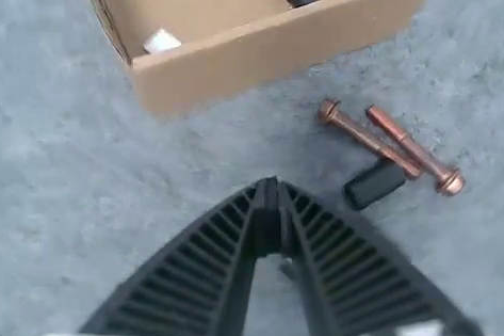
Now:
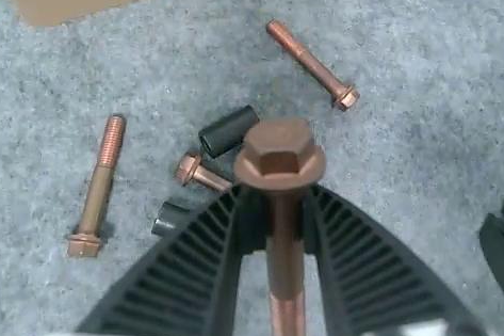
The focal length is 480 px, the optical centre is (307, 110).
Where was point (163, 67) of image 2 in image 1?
[271, 155]
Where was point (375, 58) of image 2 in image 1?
[477, 141]
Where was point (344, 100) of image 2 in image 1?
[450, 186]
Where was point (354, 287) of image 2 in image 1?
on the gripper
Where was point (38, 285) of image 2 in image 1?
out of view
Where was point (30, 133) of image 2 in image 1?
[148, 222]
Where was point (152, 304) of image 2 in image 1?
on the gripper
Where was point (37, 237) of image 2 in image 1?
hidden
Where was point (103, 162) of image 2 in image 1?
hidden
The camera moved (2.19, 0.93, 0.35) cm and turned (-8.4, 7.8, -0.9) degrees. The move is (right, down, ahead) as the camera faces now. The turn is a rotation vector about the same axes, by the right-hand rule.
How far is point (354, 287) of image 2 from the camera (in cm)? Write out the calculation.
Match in image 1: it moves with the camera, so can't triangulate
Depth by eye ~ 9.1 cm
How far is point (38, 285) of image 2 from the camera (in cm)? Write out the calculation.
Match in image 1: out of view, so can't triangulate
Depth by eye ~ 24.0 cm
